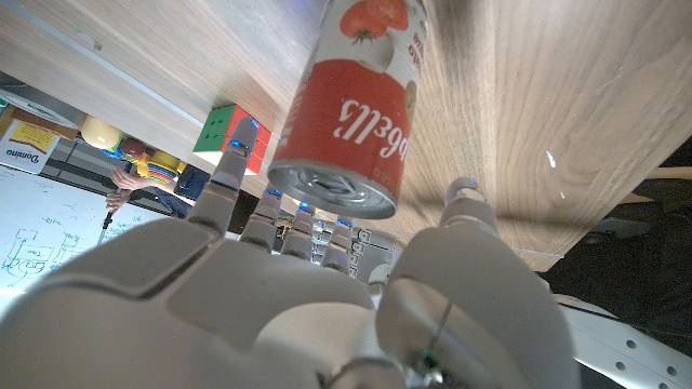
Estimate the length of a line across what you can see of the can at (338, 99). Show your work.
Actual size ≈ 5.5 cm
Edges: (297, 91), (413, 114)
Apparent size = √((413 − 297)² + (114 − 91)²) = 118 px
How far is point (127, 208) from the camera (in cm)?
155.0
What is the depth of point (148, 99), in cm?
31.7
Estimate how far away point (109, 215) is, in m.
1.314
